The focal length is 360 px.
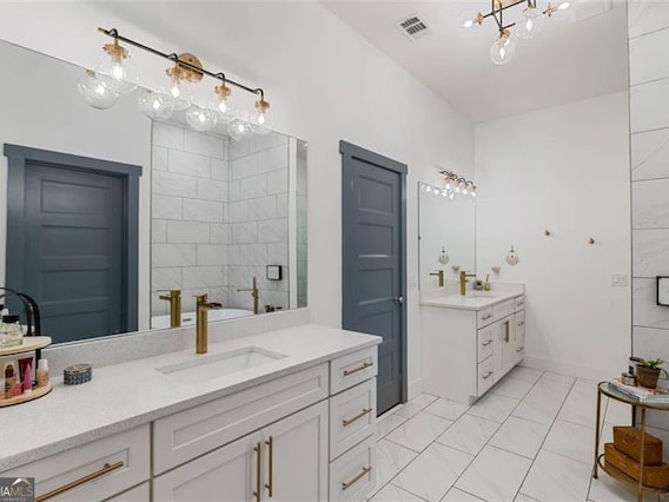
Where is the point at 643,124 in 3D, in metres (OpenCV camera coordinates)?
(1.81, -0.74, 2.08)

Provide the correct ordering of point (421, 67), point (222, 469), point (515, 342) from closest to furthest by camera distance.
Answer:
1. point (222, 469)
2. point (421, 67)
3. point (515, 342)

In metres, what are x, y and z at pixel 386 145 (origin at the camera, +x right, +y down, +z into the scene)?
(0.45, -0.91, 3.09)

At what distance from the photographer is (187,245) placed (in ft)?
5.95

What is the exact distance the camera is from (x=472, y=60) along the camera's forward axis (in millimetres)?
3142

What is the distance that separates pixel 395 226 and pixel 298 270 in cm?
122

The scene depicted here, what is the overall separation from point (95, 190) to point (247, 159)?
788 mm

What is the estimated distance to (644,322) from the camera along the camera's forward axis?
6.81 ft

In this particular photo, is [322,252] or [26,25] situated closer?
[26,25]

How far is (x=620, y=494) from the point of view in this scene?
2.00 meters

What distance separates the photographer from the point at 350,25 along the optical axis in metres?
2.70

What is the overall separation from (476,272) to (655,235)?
2.62m

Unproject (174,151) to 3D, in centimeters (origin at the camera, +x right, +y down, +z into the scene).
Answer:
(-77, -48, 175)

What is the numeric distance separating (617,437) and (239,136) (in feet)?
9.14

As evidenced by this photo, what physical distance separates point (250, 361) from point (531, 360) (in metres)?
3.82

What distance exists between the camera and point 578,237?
3.98 meters

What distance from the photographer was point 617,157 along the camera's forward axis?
376cm

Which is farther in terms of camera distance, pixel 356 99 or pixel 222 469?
pixel 356 99

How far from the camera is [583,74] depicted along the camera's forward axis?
3396 mm

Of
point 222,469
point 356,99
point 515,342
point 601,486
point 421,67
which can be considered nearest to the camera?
point 222,469

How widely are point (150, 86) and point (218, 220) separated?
692 mm

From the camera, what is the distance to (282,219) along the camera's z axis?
2207 millimetres

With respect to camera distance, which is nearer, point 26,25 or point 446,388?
point 26,25
